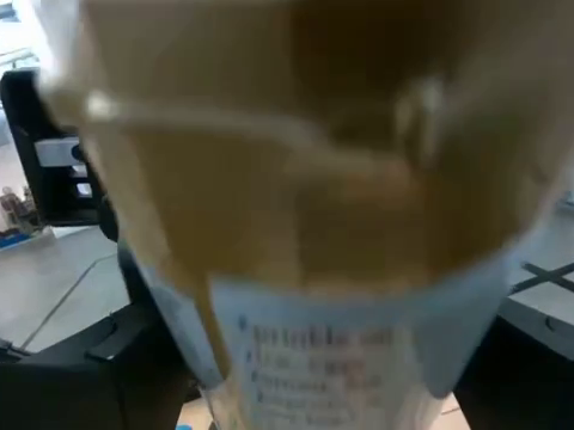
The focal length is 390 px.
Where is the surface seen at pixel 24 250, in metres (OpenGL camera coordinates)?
(-3.569, -0.480, -5.059)

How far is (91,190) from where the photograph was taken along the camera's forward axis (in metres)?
0.151

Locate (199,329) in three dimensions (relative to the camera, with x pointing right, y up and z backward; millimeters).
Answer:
(-15, -20, -67)

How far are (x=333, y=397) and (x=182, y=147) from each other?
0.162 ft

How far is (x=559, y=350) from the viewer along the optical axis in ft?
0.204

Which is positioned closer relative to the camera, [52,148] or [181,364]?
[181,364]

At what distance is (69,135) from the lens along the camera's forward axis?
143 millimetres

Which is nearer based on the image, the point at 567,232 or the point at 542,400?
the point at 542,400

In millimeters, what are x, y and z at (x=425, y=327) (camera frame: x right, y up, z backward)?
(22, -18, -62)

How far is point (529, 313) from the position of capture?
0.076 meters

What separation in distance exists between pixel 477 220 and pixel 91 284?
435.0 centimetres

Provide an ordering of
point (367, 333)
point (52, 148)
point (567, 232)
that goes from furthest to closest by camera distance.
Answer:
point (567, 232)
point (52, 148)
point (367, 333)

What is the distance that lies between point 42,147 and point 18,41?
4918mm

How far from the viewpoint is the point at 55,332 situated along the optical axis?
3.028m

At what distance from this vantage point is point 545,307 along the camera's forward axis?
72.30 inches

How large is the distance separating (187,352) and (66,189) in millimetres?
110

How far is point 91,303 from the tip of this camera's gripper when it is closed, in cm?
378.9

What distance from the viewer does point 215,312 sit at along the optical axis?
2.46 inches

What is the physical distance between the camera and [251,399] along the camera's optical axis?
72 millimetres

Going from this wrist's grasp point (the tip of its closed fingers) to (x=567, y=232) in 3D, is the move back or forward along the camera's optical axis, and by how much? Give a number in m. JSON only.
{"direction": "forward", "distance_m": 2.298}

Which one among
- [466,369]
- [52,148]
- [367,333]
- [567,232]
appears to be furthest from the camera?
[567,232]

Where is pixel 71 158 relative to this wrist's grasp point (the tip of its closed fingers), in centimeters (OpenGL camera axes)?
(-8.7, 4.1, -3.2)

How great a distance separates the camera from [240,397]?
0.072m

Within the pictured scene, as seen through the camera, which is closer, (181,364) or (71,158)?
(181,364)

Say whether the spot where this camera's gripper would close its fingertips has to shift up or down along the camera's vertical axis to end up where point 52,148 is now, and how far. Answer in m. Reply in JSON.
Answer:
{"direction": "up", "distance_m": 0.043}

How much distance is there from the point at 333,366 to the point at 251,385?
0.63 inches

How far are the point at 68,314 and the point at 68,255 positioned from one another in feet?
5.983
